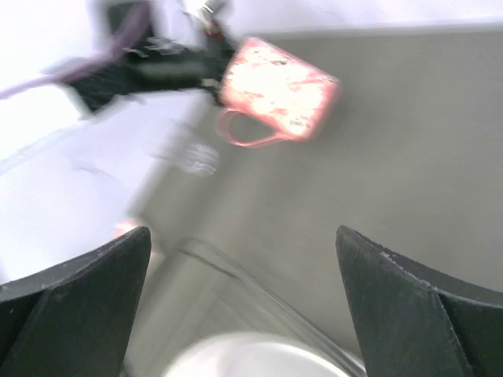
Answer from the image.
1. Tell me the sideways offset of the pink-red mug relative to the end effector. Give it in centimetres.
2.8 centimetres to the right
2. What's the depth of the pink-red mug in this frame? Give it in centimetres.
35.6 centimetres
